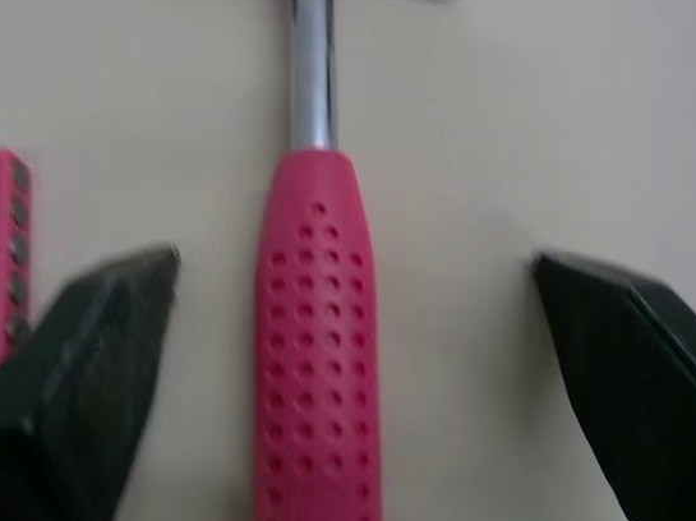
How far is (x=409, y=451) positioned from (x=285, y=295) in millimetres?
36

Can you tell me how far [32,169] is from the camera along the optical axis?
112 mm

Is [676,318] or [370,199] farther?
[370,199]

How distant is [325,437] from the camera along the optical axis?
0.083 metres

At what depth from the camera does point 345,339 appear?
8.8 centimetres

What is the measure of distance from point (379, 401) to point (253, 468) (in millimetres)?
25

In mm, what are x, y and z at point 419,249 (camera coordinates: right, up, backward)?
(15, 2, -103)

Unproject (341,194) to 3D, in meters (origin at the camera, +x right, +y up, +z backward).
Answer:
(-0.001, 0.013, -0.096)

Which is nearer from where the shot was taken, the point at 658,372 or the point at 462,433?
the point at 658,372

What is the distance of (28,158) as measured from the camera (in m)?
0.113

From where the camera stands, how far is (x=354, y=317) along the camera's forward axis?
0.297ft

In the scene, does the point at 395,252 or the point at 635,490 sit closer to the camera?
the point at 635,490

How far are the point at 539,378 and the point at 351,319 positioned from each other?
0.123 feet

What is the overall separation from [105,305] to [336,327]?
0.038 meters

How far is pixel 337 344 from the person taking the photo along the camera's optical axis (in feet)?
0.289

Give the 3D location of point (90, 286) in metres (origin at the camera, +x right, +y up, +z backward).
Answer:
(-0.035, -0.004, -0.068)

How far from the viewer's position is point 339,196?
0.315ft

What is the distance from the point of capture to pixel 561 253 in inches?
3.90

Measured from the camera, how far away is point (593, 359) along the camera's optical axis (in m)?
0.077

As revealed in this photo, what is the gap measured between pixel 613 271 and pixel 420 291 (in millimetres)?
35

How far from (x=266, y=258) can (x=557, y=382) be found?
59mm
